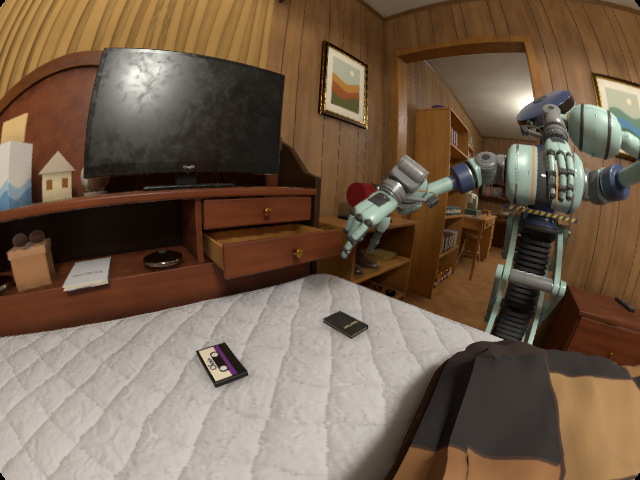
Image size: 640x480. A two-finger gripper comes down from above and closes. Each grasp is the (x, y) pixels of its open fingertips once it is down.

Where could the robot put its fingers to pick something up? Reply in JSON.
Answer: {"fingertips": [[199, 371], [241, 357]]}

